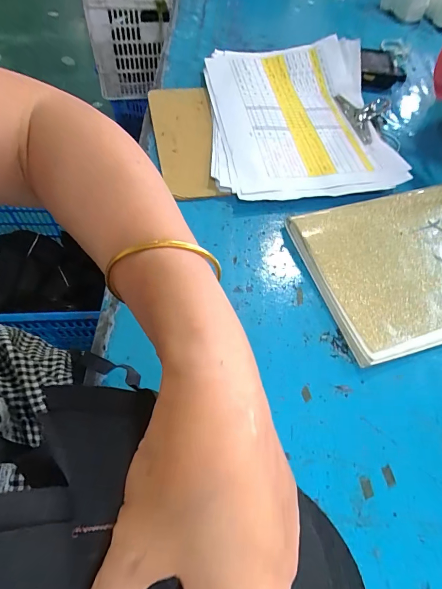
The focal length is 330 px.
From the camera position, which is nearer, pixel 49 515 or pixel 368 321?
pixel 49 515

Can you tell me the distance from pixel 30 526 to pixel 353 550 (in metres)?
0.208

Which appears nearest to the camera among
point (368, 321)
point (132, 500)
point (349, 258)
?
point (132, 500)

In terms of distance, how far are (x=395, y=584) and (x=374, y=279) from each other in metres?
0.241

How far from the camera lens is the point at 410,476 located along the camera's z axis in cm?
25.8

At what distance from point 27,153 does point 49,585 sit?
22.5 centimetres

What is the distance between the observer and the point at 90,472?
0.189 metres

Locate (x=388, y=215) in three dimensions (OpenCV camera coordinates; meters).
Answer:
(0.186, -0.087, 0.367)

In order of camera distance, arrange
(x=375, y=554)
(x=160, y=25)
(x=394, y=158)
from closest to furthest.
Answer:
(x=375, y=554)
(x=394, y=158)
(x=160, y=25)

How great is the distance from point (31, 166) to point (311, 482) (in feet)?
0.949

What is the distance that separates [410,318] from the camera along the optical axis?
316mm

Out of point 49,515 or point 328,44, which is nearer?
point 49,515

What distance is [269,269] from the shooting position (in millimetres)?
348

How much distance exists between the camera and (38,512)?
0.560 feet

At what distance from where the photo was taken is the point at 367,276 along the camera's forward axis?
1.099ft

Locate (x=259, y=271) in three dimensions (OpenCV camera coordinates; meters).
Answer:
(0.040, -0.024, 0.346)

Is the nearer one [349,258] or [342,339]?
[342,339]

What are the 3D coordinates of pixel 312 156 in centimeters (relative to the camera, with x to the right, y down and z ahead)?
(11.6, -17.6, 42.3)

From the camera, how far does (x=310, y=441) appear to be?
0.872 feet

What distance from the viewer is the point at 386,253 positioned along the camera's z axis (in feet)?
1.134

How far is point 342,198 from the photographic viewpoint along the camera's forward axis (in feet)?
1.299

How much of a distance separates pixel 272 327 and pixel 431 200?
250 millimetres

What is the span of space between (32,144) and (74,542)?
8.58 inches
